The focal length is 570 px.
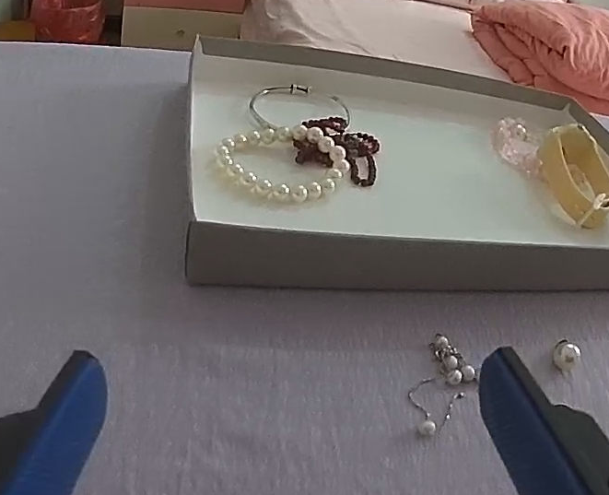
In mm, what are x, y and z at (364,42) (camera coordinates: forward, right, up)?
(1398, 157, 529)

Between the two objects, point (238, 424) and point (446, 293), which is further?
point (446, 293)

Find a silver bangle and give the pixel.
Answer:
[286, 102]

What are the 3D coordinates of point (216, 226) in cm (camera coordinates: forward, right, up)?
(22.5, -3.5, 0.8)

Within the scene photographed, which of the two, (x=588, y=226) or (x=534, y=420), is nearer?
(x=534, y=420)

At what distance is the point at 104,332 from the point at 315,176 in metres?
0.16

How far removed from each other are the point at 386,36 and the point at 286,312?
1383 millimetres

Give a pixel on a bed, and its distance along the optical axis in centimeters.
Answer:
(387,17), 159.6 centimeters

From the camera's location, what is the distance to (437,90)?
1.412ft

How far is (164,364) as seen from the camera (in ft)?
0.70

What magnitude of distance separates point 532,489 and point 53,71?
39.8 centimetres

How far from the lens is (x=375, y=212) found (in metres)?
0.31

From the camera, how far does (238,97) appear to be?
381 mm

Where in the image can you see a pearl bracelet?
(270, 170)

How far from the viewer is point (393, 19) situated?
5.223 ft

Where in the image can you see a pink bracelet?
[516,143]

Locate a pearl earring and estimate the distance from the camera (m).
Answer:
(564,352), 0.250 m

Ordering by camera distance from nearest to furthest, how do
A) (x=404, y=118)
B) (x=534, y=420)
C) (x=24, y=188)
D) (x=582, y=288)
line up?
(x=534, y=420), (x=24, y=188), (x=582, y=288), (x=404, y=118)

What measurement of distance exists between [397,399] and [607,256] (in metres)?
0.15

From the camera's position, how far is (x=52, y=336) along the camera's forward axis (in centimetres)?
20.9

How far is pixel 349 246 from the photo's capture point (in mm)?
242

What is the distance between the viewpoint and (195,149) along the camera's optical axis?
0.32 metres

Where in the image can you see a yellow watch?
[576, 175]
